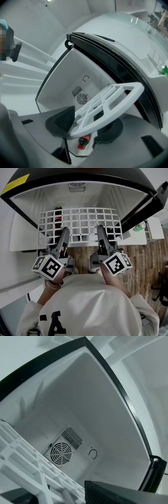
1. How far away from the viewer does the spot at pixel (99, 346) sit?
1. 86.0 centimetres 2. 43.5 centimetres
1
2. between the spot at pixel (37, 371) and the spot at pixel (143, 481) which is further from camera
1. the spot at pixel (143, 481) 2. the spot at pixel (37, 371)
1
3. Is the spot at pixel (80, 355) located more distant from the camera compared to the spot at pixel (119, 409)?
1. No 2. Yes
1
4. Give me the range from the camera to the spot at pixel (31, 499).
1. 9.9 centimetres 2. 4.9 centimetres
2
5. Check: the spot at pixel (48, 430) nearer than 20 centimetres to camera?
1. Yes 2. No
2
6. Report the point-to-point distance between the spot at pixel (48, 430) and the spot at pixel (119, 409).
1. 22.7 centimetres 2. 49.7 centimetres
1
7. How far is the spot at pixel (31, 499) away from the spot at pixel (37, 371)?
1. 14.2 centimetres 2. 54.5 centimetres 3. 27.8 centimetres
1
